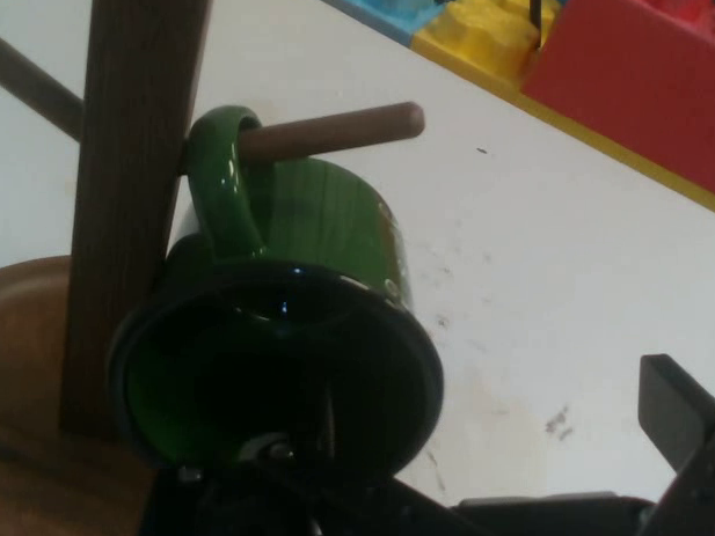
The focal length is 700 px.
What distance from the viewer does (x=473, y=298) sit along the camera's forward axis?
1.313 ft

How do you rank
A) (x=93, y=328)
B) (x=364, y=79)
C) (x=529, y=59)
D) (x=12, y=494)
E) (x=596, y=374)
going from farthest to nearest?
(x=529, y=59)
(x=364, y=79)
(x=596, y=374)
(x=12, y=494)
(x=93, y=328)

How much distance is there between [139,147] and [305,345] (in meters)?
0.07

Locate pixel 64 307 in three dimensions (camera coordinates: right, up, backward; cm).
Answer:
(-11.9, -1.6, -28.8)

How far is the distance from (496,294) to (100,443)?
0.24 m

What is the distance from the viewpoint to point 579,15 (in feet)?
2.60

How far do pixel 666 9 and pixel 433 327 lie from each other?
590mm

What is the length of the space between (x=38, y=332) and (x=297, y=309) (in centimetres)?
14.1

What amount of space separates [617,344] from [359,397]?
0.860 ft

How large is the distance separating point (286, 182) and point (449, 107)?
378 mm

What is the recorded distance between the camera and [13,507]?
0.764 ft

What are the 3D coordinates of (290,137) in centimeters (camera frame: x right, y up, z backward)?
(-1.7, 3.4, -18.1)

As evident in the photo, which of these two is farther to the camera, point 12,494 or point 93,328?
point 12,494

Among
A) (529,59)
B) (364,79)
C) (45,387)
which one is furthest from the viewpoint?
(529,59)

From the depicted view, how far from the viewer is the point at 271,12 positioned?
1.881 feet

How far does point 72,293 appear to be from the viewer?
20.4 centimetres

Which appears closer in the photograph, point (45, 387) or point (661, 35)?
point (45, 387)

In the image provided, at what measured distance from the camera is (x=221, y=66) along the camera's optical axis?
0.49 metres

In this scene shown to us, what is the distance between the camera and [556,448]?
13.39 inches

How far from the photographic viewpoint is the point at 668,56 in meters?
0.78

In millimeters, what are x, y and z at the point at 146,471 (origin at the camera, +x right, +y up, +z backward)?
(-76, -74, -257)

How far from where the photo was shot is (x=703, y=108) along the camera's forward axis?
0.79 meters

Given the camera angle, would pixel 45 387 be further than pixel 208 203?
Yes
